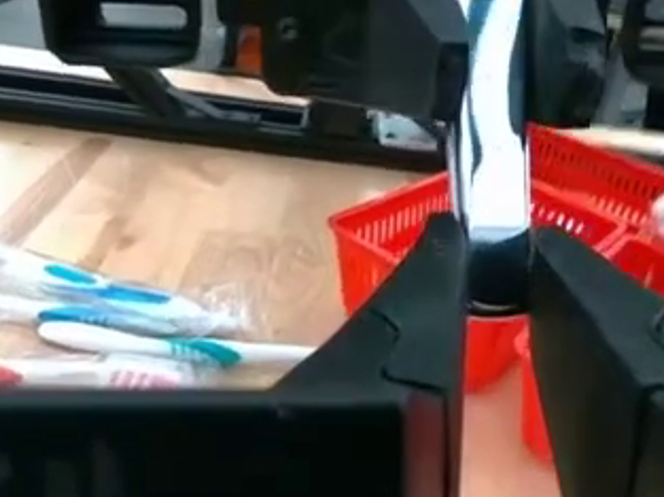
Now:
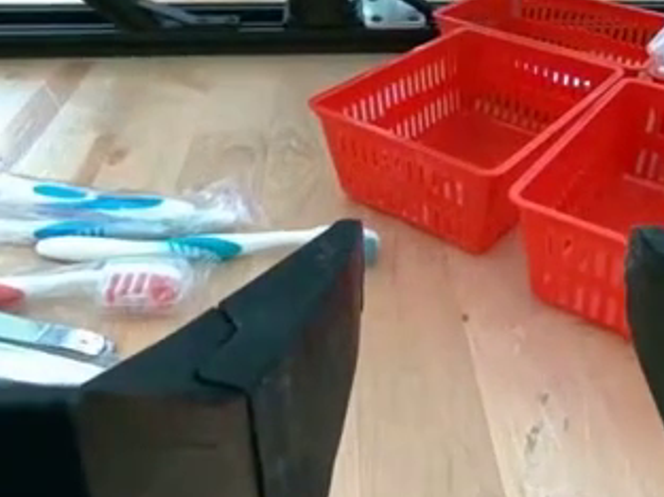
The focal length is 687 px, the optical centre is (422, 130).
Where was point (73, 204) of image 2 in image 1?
[81, 290]
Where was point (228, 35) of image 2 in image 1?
[246, 131]
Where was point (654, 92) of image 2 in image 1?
[653, 254]
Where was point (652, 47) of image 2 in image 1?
[655, 208]
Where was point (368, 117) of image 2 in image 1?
[378, 240]
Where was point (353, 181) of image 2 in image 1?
[356, 302]
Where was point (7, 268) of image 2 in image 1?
[8, 349]
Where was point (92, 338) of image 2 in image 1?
hidden
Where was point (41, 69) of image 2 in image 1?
[60, 140]
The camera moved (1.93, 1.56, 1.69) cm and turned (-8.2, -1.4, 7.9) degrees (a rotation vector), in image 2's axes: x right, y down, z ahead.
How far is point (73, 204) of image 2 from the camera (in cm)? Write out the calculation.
In image 1: (81, 290)
Lens distortion: small
Without the rotation = (81, 290) rotated by (8.2, 1.4, -7.9) degrees = (128, 230)
Disparity in x = 128 - 73 = 55 px
Pixels from centre = 128 - 422 = -294 px
Depth = (focal length · move right - pixels from centre · move ahead) / disparity = (687 · 1.93 - (-294) · 1.69) / 55 = (1325.91 - (-496.86)) / 55 = 1822.77 / 55 = 33.1 cm
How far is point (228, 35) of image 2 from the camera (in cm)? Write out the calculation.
In image 1: (246, 131)
Lens distortion: small
Without the rotation = (246, 131) rotated by (8.2, 1.4, -7.9) degrees = (258, 56)
Disparity in x = 258 - 228 = 30 px
Pixels from centre = 258 - 422 = -164 px
Depth = (focal length · move right - pixels from centre · move ahead) / disparity = (687 · 1.93 - (-164) · 1.69) / 30 = (1325.91 - (-277.16)) / 30 = 1603.07 / 30 = 53.4 cm
